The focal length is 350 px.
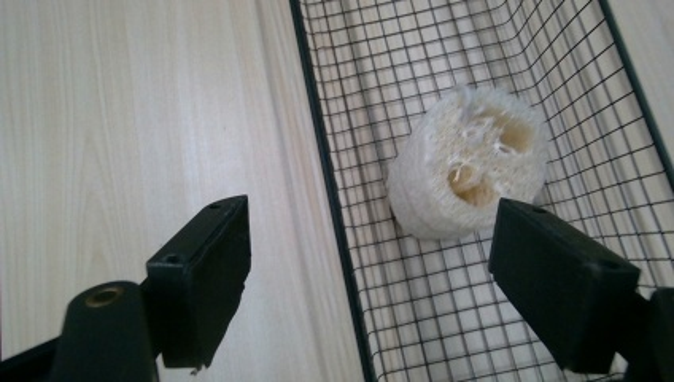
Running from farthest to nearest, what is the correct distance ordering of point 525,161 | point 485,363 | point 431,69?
point 431,69 > point 485,363 > point 525,161

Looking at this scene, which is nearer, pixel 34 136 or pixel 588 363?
pixel 588 363

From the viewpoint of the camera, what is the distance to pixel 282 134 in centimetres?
24.3

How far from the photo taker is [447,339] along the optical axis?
21.1 centimetres

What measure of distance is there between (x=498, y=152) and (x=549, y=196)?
0.100 metres

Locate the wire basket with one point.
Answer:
[471,58]

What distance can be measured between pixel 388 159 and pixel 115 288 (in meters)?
0.191

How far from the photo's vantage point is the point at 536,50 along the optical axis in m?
0.240

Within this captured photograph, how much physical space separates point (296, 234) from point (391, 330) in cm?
8.5

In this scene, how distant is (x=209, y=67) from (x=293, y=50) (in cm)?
6.4

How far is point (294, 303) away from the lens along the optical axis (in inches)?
8.74

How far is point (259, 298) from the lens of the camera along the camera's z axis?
0.224 metres

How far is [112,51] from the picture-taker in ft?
0.863

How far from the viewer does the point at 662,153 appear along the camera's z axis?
0.498 feet

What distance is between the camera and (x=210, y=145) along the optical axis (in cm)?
24.4

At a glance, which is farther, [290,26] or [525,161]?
[290,26]

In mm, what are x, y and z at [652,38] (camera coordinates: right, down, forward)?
(216, -104, 236)

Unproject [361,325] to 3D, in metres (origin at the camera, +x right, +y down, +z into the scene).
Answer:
(0.010, 0.055, 0.142)
